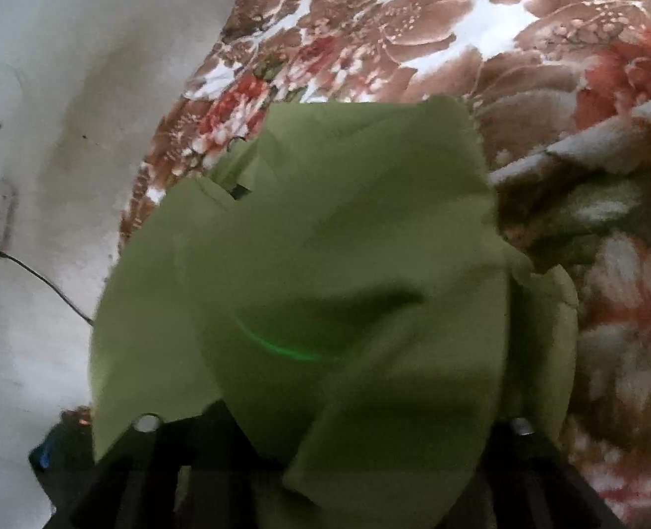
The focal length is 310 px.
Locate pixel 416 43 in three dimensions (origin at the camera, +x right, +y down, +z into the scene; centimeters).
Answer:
(9.4, -23.5, 25.2)

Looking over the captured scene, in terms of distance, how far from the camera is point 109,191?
60.6cm

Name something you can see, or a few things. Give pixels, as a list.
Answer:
- green garment [330,291]
- floral blanket [637,341]

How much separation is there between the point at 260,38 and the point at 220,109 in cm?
21.0

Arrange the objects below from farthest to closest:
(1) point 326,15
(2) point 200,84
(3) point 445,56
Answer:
(2) point 200,84 → (1) point 326,15 → (3) point 445,56

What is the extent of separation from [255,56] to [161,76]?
260 millimetres

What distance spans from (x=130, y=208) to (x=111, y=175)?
10.5 centimetres

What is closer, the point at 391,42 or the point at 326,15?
the point at 391,42

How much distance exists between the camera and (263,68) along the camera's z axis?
19.58 inches

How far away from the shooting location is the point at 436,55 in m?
0.226

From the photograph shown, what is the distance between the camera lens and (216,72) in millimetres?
577

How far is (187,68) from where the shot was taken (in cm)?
60.0

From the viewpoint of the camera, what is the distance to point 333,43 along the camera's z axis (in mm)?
374

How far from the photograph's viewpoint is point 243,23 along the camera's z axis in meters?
0.577

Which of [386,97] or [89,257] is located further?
[89,257]

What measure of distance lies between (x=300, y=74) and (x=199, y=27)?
46.2 centimetres

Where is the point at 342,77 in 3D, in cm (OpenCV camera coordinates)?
(1.9, -22.7, 32.0)

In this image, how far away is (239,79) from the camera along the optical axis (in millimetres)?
534
